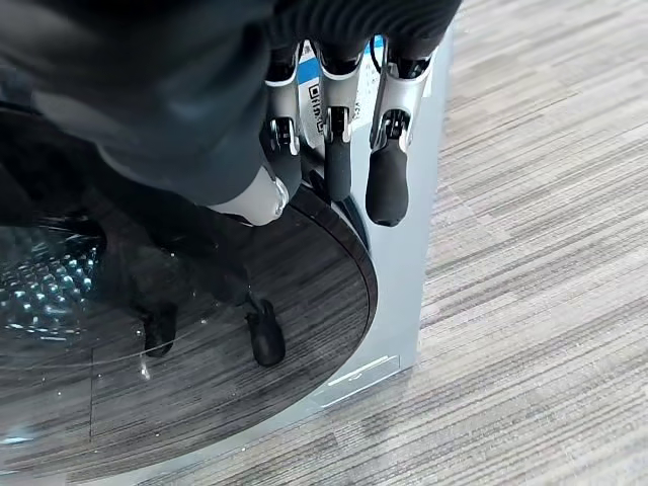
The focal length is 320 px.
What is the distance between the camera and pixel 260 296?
240 millimetres

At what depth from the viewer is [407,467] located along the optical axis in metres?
0.445

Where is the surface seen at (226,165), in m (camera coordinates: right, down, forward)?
(-0.020, -0.022, 0.075)

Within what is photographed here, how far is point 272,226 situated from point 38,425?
294mm

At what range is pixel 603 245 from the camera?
0.562 meters

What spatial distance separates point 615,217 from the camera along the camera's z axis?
23.25 inches

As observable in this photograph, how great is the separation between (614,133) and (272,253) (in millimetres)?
920

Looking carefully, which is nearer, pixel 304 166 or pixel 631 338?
pixel 304 166

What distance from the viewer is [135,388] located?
29.3 centimetres

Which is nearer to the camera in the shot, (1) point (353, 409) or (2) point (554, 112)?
(1) point (353, 409)

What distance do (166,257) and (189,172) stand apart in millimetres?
146

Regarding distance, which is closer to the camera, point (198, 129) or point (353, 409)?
point (198, 129)

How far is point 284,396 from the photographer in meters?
0.351

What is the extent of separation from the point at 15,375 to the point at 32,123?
9.23 inches

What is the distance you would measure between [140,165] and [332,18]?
0.170ft

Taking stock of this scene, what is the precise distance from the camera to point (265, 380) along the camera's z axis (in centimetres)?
32.3

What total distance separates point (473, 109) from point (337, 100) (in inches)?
35.54

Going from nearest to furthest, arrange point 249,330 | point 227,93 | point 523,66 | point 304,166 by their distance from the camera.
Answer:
1. point 227,93
2. point 304,166
3. point 249,330
4. point 523,66

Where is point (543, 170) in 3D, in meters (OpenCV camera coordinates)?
(0.509, -0.188, 0.691)

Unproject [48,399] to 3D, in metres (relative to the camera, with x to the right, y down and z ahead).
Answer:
(-0.225, 0.123, 0.272)

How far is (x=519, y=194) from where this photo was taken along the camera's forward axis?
666 millimetres

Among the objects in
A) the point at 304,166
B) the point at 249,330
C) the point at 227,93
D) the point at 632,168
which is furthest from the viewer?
the point at 632,168

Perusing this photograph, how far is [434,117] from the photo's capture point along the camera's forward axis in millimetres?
184
